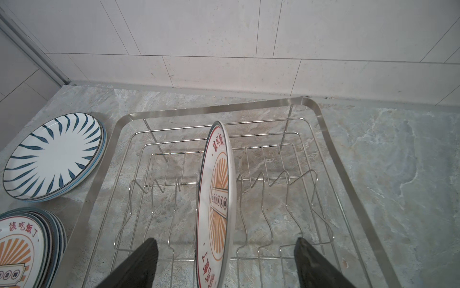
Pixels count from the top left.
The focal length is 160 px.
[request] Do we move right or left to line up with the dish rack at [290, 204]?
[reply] right
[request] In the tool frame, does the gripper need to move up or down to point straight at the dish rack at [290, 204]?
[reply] down
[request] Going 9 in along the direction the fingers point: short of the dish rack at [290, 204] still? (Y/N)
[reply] N
